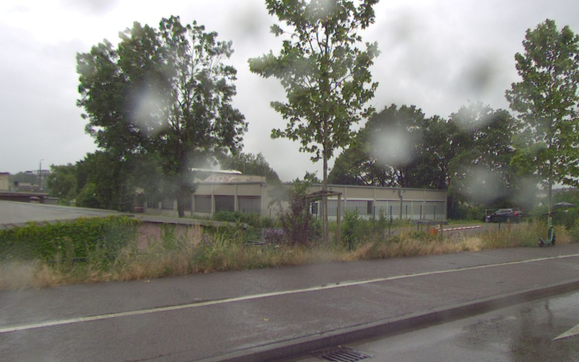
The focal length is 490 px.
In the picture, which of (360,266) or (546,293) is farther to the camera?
(360,266)

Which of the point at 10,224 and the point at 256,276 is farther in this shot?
the point at 10,224

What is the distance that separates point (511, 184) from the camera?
60.1 meters

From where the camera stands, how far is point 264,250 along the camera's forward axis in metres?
10.1

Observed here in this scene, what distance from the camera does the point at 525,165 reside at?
20.0 metres

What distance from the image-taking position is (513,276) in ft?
31.3

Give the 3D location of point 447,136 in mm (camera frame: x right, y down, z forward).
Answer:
(23967, -6470, 73648)

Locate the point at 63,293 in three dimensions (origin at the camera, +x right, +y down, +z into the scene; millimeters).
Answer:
(-3103, 1492, 6863)

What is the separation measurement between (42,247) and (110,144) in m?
17.1

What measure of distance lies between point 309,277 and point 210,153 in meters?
34.8

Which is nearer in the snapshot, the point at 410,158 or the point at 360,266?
the point at 360,266

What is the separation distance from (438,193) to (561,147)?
46.5 metres

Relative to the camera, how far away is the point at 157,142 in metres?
33.2

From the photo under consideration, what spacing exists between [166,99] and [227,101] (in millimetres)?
4654

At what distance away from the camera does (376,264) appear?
416 inches

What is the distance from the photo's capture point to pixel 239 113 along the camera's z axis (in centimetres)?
3845

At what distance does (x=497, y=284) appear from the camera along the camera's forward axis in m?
8.65

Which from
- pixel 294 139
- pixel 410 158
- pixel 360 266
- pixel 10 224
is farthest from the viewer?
pixel 410 158

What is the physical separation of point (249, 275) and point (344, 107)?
5.36 m

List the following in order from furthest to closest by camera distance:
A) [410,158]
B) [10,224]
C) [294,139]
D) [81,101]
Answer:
[410,158]
[81,101]
[10,224]
[294,139]

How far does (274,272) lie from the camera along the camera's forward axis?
9.07m

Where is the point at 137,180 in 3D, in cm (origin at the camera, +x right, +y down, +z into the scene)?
(-1001, 0, 3306)

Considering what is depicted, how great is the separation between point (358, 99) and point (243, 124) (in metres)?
25.2
